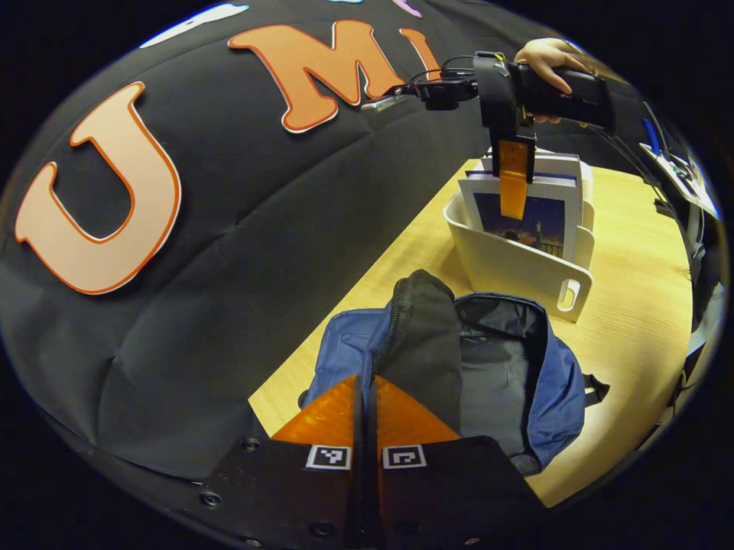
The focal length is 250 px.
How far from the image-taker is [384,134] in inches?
17.96

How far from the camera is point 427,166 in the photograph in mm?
607

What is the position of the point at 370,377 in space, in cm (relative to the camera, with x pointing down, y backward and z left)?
(6.7, -12.9, -0.2)

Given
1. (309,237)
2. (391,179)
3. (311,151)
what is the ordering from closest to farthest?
(311,151)
(309,237)
(391,179)

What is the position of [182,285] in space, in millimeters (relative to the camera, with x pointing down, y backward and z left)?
(16, -295, 281)

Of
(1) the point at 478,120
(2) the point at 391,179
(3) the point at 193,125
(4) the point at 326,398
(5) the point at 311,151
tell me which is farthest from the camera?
(1) the point at 478,120

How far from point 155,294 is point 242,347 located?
8.50 inches

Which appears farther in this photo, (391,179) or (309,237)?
(391,179)

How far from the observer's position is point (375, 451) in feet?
0.214

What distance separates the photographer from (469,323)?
0.323 meters

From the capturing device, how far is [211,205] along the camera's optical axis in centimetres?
28.4

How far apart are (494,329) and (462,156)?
0.725 metres

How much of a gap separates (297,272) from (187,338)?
252mm

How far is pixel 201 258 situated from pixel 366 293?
0.364m

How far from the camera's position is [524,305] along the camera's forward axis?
0.265m

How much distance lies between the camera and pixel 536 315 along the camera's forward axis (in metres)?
0.258

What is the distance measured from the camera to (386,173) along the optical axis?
513mm

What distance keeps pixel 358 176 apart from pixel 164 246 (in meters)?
0.382

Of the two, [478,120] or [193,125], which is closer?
[193,125]

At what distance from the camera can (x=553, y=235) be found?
0.245m

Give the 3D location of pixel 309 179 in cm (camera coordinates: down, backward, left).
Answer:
(-18.9, -38.4, 9.8)

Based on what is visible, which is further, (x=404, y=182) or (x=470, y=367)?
(x=404, y=182)

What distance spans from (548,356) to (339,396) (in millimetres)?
272
